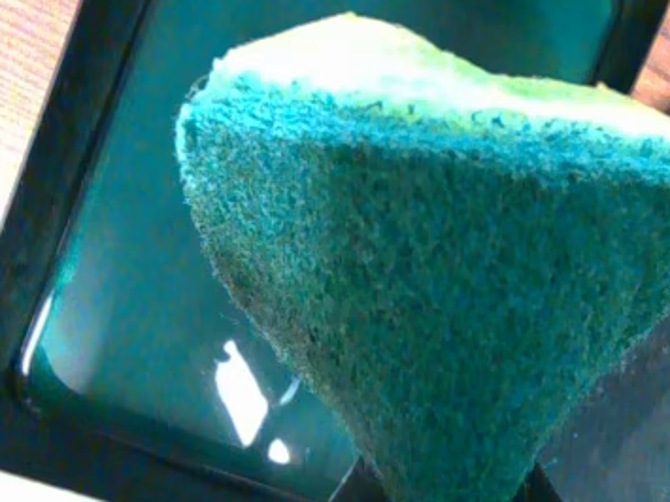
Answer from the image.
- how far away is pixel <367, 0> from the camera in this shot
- Approx. 24.4 cm.
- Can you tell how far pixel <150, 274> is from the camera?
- Approx. 26.7 cm.
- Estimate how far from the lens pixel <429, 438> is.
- Approx. 6.4 cm.
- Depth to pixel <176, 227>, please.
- Approx. 26.3 cm.
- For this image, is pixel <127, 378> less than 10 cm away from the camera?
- No.
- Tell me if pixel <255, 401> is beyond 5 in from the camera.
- Yes.
